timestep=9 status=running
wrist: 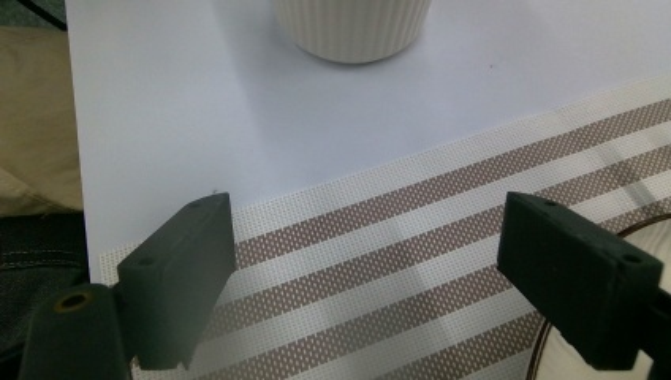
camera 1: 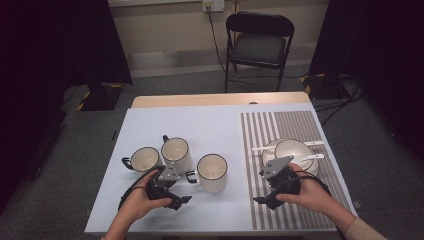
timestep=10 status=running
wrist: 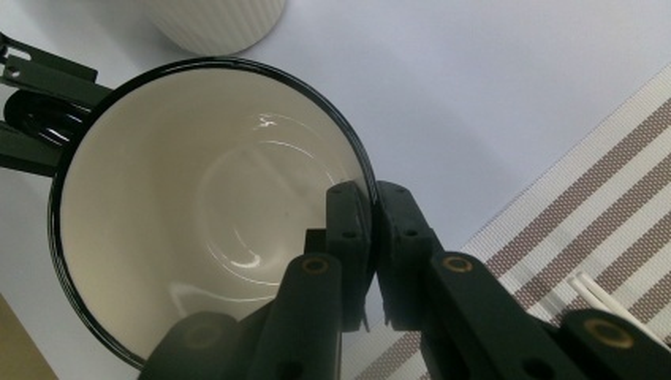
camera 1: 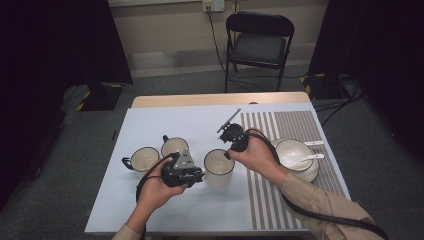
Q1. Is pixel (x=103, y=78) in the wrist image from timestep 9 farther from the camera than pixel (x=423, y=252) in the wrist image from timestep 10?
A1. Yes

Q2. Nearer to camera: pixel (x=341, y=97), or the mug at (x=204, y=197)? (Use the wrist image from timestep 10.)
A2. The mug at (x=204, y=197)

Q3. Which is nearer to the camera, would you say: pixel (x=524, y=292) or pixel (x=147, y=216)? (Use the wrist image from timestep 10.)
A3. Pixel (x=147, y=216)

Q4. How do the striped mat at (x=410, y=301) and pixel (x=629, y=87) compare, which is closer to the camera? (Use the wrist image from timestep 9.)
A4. The striped mat at (x=410, y=301)

